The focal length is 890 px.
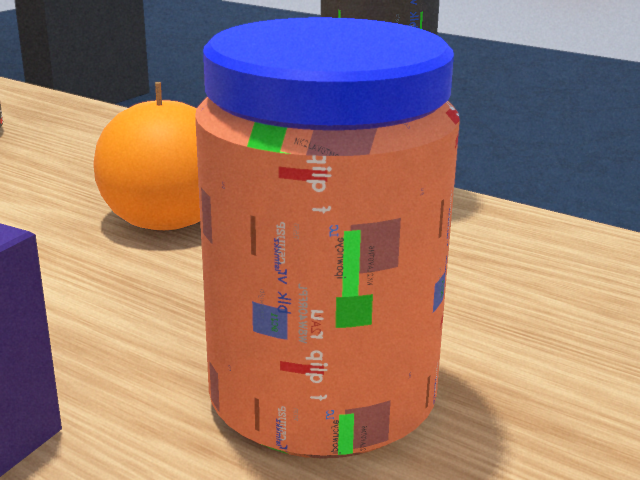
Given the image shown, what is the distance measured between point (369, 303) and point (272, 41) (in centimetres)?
7.7

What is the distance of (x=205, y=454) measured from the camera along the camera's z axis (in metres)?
0.269

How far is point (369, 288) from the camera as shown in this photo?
0.239 m

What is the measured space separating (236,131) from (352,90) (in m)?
0.033

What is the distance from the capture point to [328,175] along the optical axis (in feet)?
0.731

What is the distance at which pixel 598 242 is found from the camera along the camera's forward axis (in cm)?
40.9

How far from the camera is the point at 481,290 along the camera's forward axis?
366mm

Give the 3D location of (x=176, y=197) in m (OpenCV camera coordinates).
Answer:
(-0.062, -0.018, 0.385)

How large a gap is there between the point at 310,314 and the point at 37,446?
0.319 ft

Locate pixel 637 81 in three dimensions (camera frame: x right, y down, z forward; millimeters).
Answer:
(1499, -748, 4207)

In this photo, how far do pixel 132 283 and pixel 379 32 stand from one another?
165mm

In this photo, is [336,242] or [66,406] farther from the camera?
[66,406]

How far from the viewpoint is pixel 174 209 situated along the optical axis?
38.9cm

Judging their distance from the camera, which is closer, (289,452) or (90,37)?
(289,452)

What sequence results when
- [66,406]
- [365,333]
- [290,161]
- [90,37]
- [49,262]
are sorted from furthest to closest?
1. [90,37]
2. [49,262]
3. [66,406]
4. [365,333]
5. [290,161]

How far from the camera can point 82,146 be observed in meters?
0.518

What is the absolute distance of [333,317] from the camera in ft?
0.789
